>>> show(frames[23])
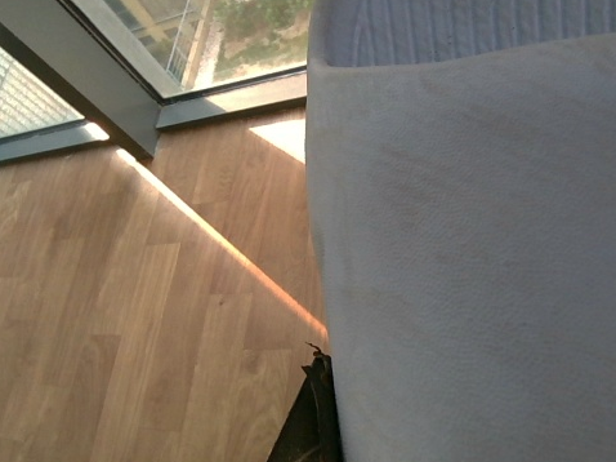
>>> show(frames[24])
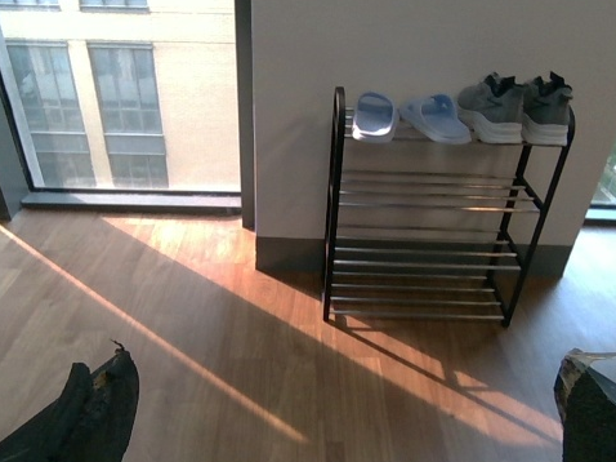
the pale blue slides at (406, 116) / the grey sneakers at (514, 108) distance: 21 cm
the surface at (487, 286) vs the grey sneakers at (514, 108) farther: the surface at (487, 286)
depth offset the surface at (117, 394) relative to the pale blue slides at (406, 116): -100 cm
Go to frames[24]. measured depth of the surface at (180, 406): 100 cm
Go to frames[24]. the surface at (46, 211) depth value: 175 cm
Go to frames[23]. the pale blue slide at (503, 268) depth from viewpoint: 7 cm
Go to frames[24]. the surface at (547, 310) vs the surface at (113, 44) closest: the surface at (547, 310)
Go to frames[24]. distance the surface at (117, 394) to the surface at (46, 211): 188 cm
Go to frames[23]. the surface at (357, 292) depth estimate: 7 cm
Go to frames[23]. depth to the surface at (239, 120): 118 cm
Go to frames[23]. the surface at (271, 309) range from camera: 88 cm
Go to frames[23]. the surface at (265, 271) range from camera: 93 cm
